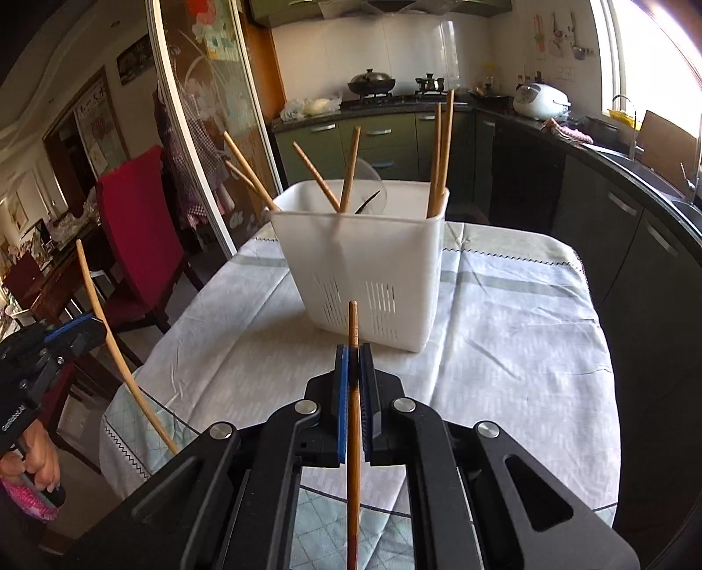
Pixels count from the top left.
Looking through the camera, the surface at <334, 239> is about 19.9 centimetres away.
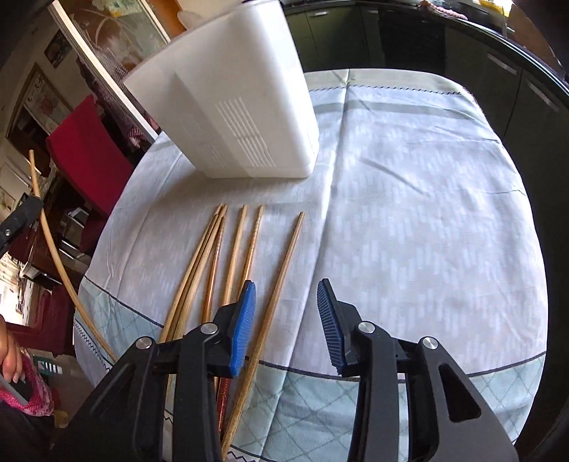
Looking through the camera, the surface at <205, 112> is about 14.6 centimetres away.
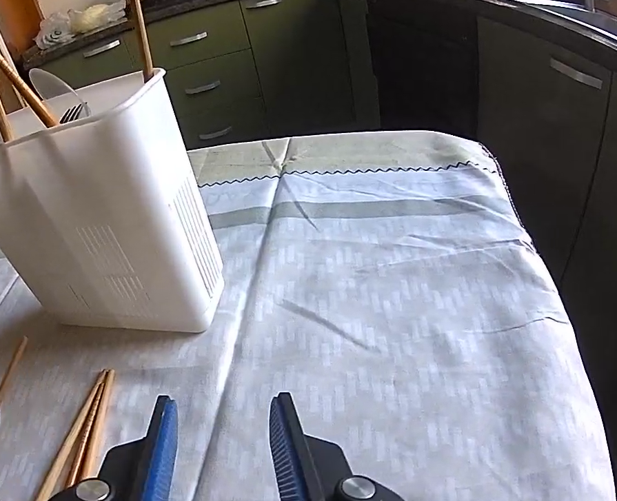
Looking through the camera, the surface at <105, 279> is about 23.5 centimetres away.
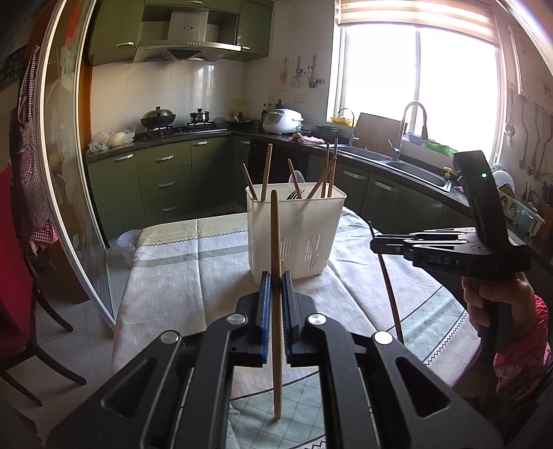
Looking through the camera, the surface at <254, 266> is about 32.8 centimetres away.
